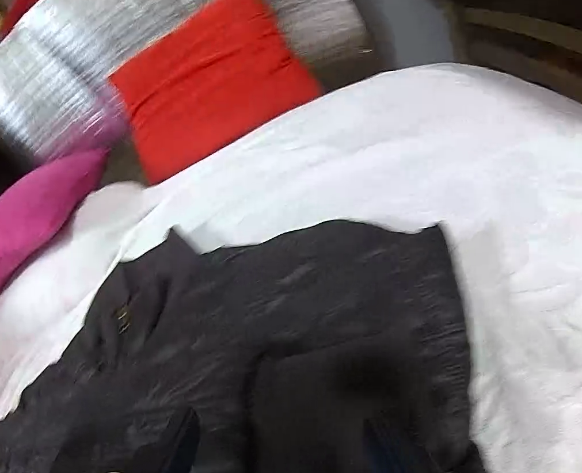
Give me the range from the camera to pixel (503, 344). Roughly is fine. Tell me briefly. Answer: Maybe 157 mm.
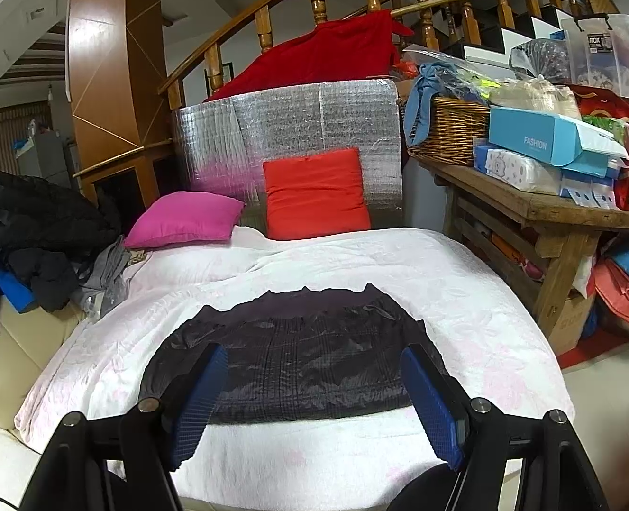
Give me the range from the camera to pixel (457, 347). Roughly is fine. Tell me briefly. Answer: Maybe 496 mm.
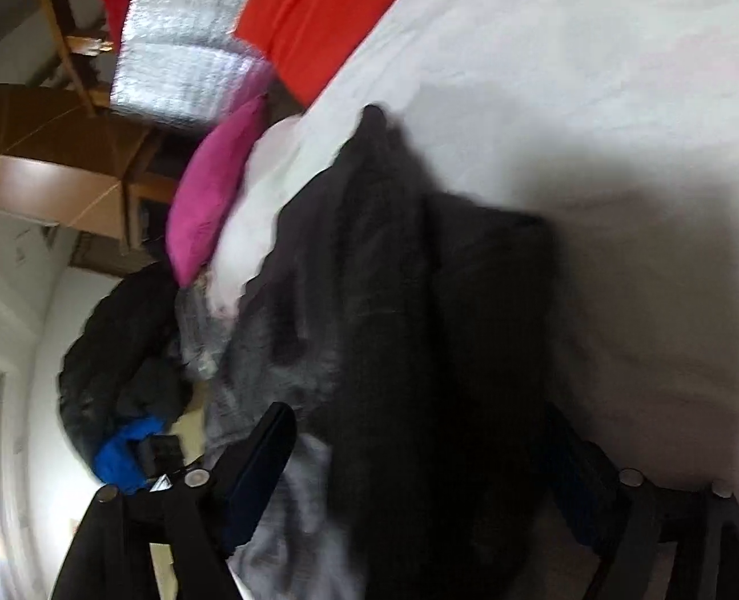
Give me the range from the camera to pixel (537, 150). Roughly is fine. Tell me briefly. Answer: Maybe 121 mm.
